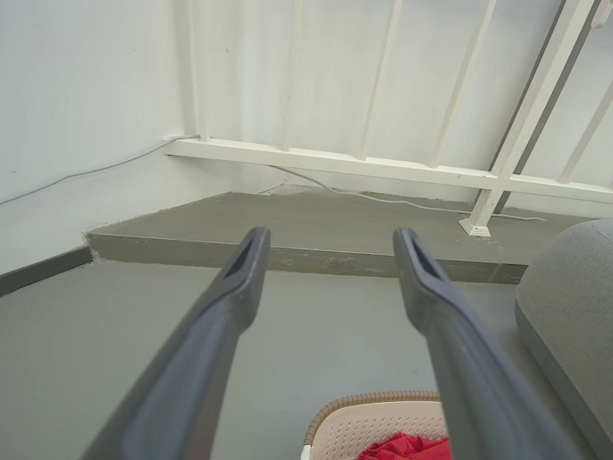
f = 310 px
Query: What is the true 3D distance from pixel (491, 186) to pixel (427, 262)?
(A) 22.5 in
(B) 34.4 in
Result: (B) 34.4 in
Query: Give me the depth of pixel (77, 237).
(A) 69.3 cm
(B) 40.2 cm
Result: (A) 69.3 cm
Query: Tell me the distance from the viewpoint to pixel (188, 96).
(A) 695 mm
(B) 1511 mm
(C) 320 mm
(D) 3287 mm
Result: (A) 695 mm
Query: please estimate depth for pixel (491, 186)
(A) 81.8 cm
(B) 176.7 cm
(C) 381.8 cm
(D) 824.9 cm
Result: (A) 81.8 cm
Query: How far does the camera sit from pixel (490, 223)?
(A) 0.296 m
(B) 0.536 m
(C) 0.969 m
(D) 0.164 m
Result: (C) 0.969 m
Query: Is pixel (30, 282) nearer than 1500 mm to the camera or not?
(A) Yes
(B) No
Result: (A) Yes
